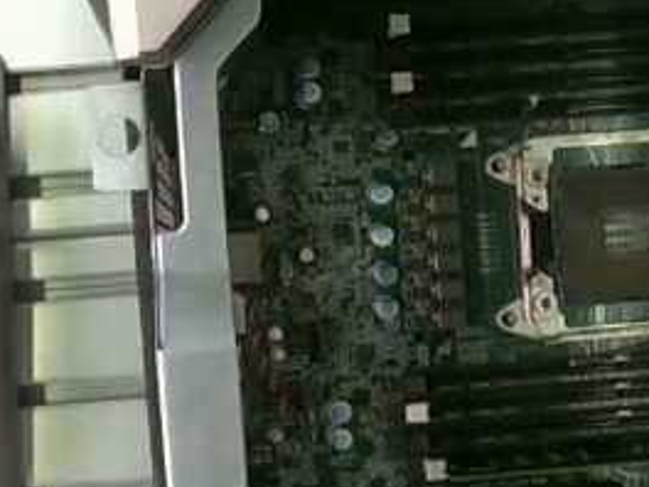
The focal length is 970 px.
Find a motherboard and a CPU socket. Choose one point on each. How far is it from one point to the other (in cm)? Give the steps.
Motherboard: at (615, 279), depth ≈ 35.4 cm
CPU socket: at (628, 220), depth ≈ 35.4 cm
Offset in the image plane ≈ 2.2 cm
Depth offset = 35.4 - 35.4 = 0.0 cm
Distance = sqrt(offset in the image plane^2 + depth offset^2) = sqrt(2.2^2 + 0.0^2) = 2.2 cm
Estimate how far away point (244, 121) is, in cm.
35.1
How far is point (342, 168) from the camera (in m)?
0.352
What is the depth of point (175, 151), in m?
0.218
